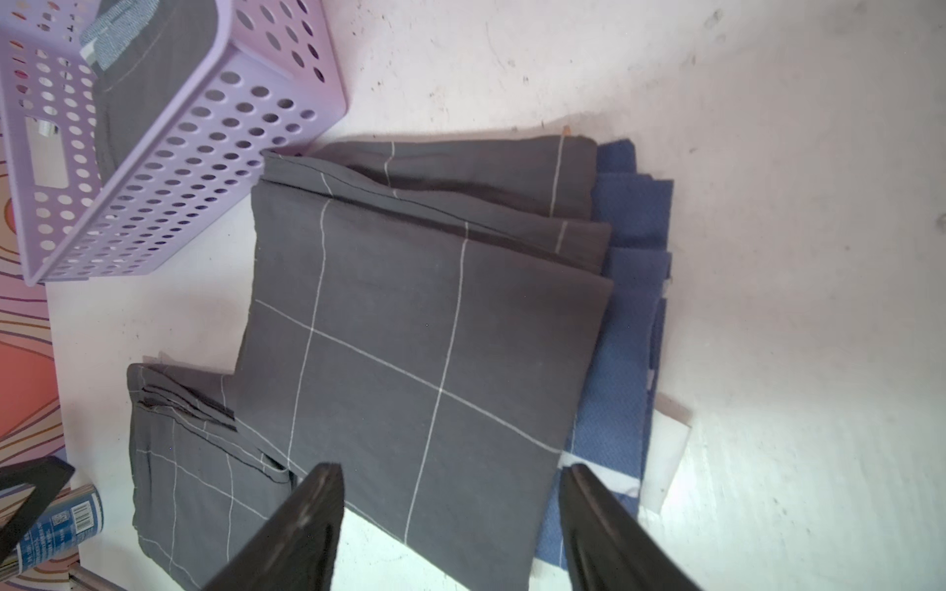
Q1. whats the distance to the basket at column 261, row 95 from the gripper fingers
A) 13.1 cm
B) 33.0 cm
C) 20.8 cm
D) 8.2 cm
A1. C) 20.8 cm

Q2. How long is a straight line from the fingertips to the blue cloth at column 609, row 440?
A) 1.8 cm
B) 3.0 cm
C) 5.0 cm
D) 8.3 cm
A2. D) 8.3 cm

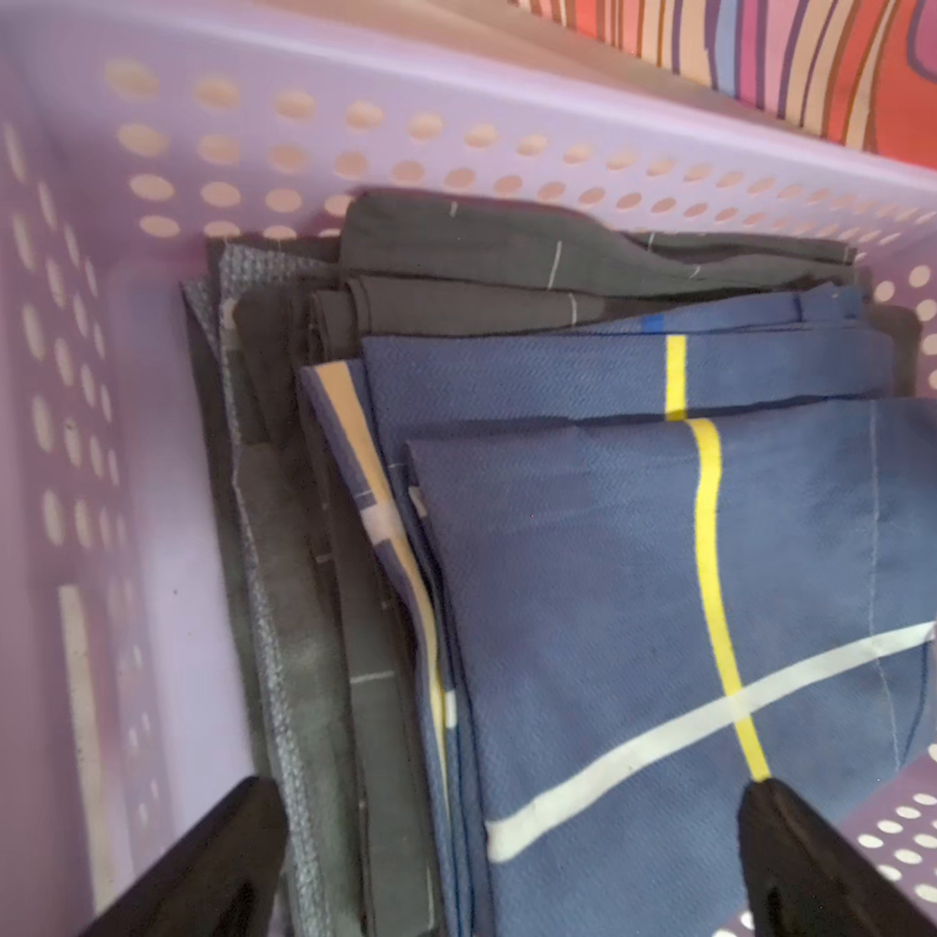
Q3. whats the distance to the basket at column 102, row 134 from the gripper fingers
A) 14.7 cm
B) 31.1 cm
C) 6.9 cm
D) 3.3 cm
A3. A) 14.7 cm

